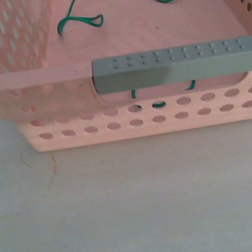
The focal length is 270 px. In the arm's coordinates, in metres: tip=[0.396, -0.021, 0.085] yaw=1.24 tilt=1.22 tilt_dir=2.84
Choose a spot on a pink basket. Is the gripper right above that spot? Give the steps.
Pink basket: at (3, 76)
Where the gripper would land: (135, 249)
Error right in the image ≈ -0.056 m
Error up in the image ≈ 0.054 m
Image right, in the arm's axes = (cos(yaw), sin(yaw)) = (cos(1.24), sin(1.24)) = (0.325, 0.946)
Image up, in the arm's axes = (-sin(yaw), cos(yaw)) = (-0.946, 0.325)
Move = error right × image right + error up × image up = -0.056 × (0.325, 0.946) + 0.054 × (-0.946, 0.325) = (-0.069, -0.035) m
New position = tip + move = (0.396, -0.021) + (-0.069, -0.035) = (0.327, -0.056) m
Distance to move = √((-0.069)² + (-0.035)²) = 0.077 m
Lined up (within 0.02 m)? 0.077 ≥ 0.02, so no
